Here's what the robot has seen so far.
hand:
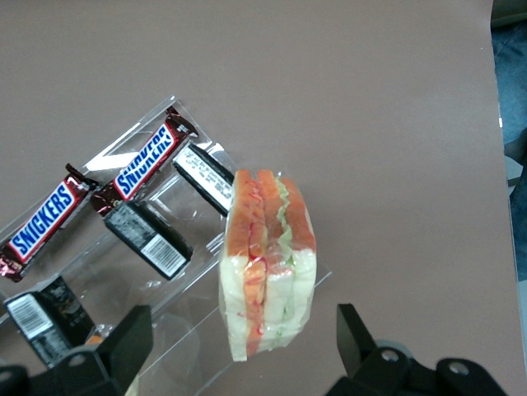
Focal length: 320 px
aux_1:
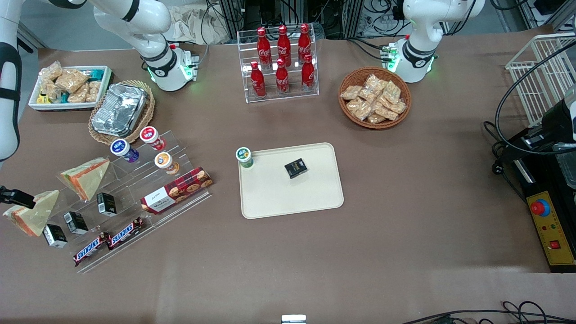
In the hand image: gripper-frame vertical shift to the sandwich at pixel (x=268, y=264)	0.018 m up
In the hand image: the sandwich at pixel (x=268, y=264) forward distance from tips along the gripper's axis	0.011 m
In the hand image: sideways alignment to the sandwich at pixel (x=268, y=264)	0.010 m to the right
